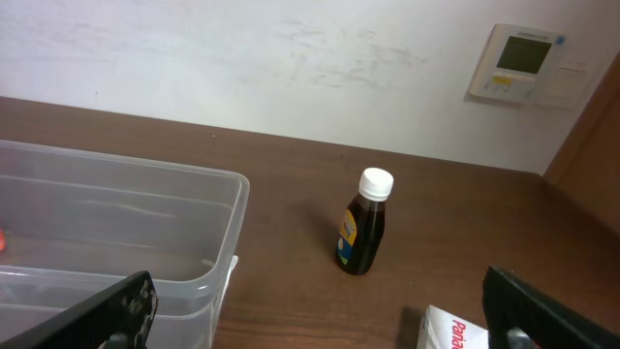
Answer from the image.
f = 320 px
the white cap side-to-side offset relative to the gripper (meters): right by 0.07
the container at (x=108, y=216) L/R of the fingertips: left
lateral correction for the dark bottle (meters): right by 0.05
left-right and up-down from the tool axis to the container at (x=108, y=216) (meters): left by 0.19 and down by 0.09
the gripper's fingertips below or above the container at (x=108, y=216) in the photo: below
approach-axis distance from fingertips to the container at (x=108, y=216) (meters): 0.18
